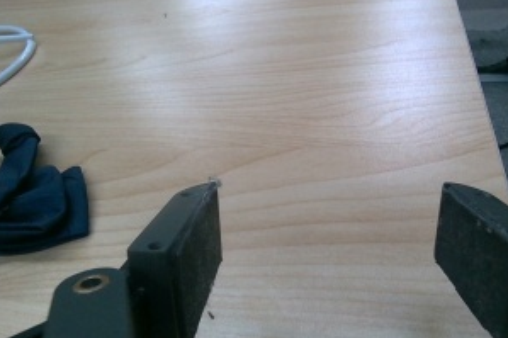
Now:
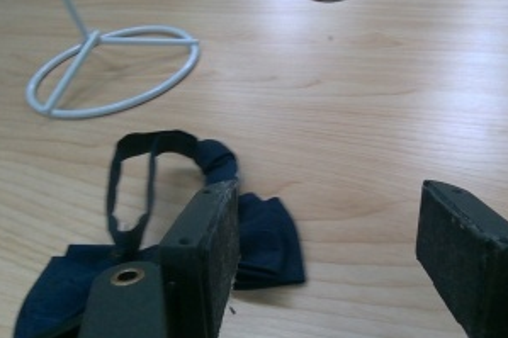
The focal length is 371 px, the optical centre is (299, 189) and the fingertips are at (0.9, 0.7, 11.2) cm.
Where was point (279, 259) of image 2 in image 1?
[58, 217]
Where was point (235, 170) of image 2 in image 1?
[38, 149]
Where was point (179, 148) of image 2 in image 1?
out of view
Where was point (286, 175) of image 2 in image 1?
[94, 146]
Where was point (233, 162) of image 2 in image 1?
[34, 141]
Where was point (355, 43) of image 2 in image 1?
[189, 16]
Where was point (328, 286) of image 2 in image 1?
[110, 234]
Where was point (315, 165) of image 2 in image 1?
[122, 132]
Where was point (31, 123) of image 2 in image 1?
out of view
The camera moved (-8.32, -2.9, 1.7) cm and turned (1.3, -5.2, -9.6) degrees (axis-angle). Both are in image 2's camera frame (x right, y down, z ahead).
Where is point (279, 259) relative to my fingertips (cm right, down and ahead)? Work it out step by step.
Same point in image 1: (58, 217)
Lens distortion: small
Without the rotation = (58, 217) rotated by (-1.3, 5.2, 9.6) degrees = (101, 188)
Disparity in x = 101 − 279 = -178 px
Pixels from centre = 101 − 299 = -198 px
Depth = (focal length × move right − pixels from centre × move ahead) ÷ disparity = (371 × (-8.32) − (-198) × 1.7) ÷ (-178) = (-3086.72 − (-336.6)) ÷ (-178) = -2750.12 ÷ (-178) = 15.5 cm
Right of the camera = (x − centre x) × depth ÷ focal length = (279 − 299) × 15.5 ÷ 371 = -0.8 cm
Down from the camera = (y − centre y) × depth ÷ focal length = (259 − 189) × 15.5 ÷ 371 = 2.9 cm
Offset = (right, down, depth) − fingertips = (-0.8, 2.9, 15.5) − (0.9, 0.7, 11.2) = (-1.7, 2.2, 4.3) cm
Between the fingers? no
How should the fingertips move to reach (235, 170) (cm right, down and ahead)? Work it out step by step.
Same point in image 1: (38, 149)
Lens distortion: small
Without the rotation = (38, 149) rotated by (-1.3, 5.2, 9.6) degrees = (95, 122)
Disparity in x = 95 − 235 = -140 px
Pixels from centre = 95 − 299 = -204 px
Depth = (focal length × move right − pixels from centre × move ahead) ÷ disparity = (371 × (-8.32) − (-204) × 1.7) ÷ (-140) = (-3086.72 − (-346.8)) ÷ (-140) = -2739.92 ÷ (-140) = 19.6 cm
Right of the camera = (x − centre x) × depth ÷ focal length = (235 − 299) × 19.6 ÷ 371 = -3.4 cm
Down from the camera = (y − centre y) × depth ÷ focal length = (170 − 189) × 19.6 ÷ 371 = -1.0 cm
Offset = (right, down, depth) − fingertips = (-3.4, -1.0, 19.6) − (0.9, 0.7, 11.2) = (-4.3, -1.7, 8.4) cm
Between the fingers? no
